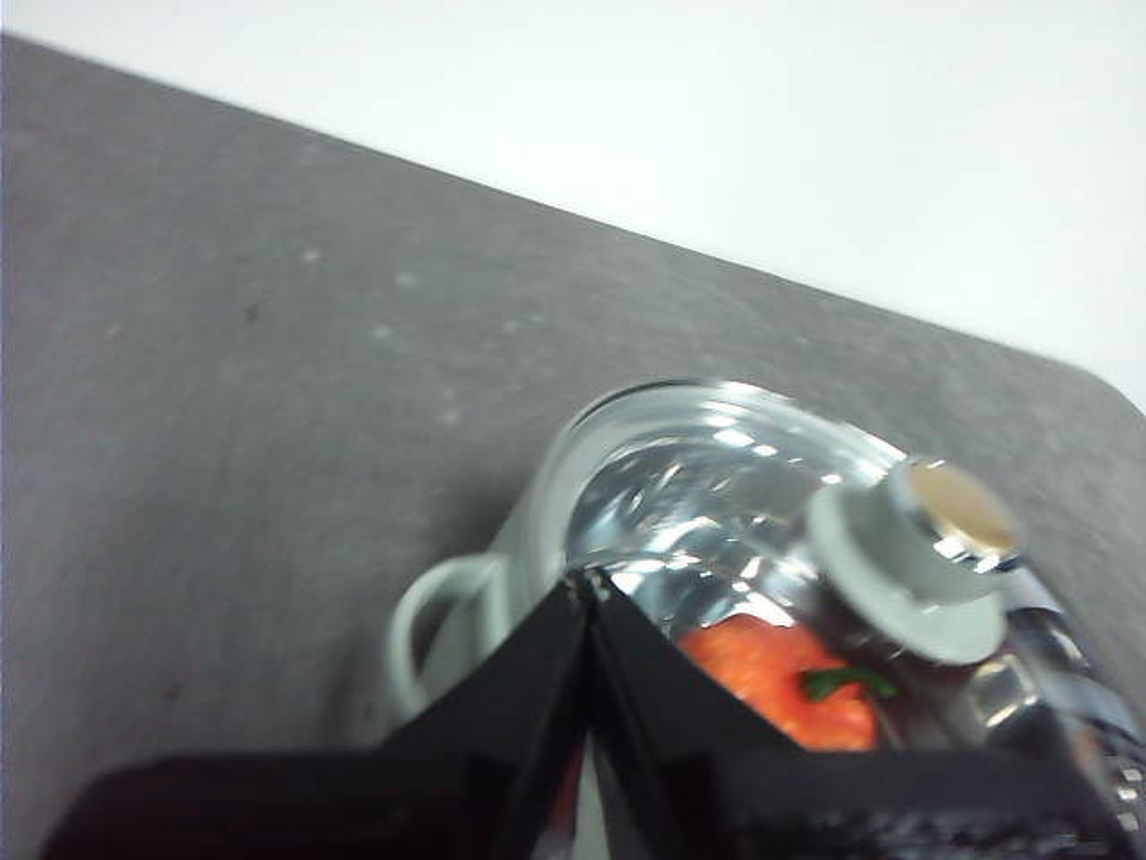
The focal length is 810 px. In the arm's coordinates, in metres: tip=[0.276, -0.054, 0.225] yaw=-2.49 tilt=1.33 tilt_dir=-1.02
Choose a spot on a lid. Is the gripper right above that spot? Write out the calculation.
Lid: pixel (885, 554)
Spot straight below the gripper: below the picture
Gap right in the picture ≈ 0.113 m
Gap up in the picture ≈ 0.089 m
Picture right, in the arm's axes = (cos(yaw), sin(yaw)) = (cos(-2.49), sin(-2.49)) = (-0.795, -0.606)
Picture up, in the arm's axes = (-sin(yaw), cos(yaw)) = (0.606, -0.795)
Move = gap right × picture right + gap up × picture up = 0.113 × (-0.795, -0.606) + 0.089 × (0.606, -0.795) = (-0.036, -0.139) m
New position = tip + move = (0.276, -0.054) + (-0.036, -0.139) = (0.240, -0.193) m
Length of the move = √((-0.036)² + (-0.139)²) = 0.144 m
Lined up (within 0.02 m)? 0.144 ≥ 0.02, so no
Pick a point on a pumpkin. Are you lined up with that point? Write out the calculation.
Pumpkin: pixel (779, 681)
Spot straight below the gripper: below the picture
Gap right in the picture ≈ 0.119 m
Gap up in the picture ≈ 0.094 m
Picture right, in the arm's axes = (cos(yaw), sin(yaw)) = (cos(-2.49), sin(-2.49)) = (-0.795, -0.606)
Picture up, in the arm's axes = (-sin(yaw), cos(yaw)) = (0.606, -0.795)
Move = gap right × picture right + gap up × picture up = 0.119 × (-0.795, -0.606) + 0.094 × (0.606, -0.795) = (-0.038, -0.147) m
New position = tip + move = (0.276, -0.054) + (-0.038, -0.147) = (0.238, -0.201) m
Length of the move = √((-0.038)² + (-0.147)²) = 0.152 m
Lined up (within 0.02 m)? 0.152 ≥ 0.02, so no
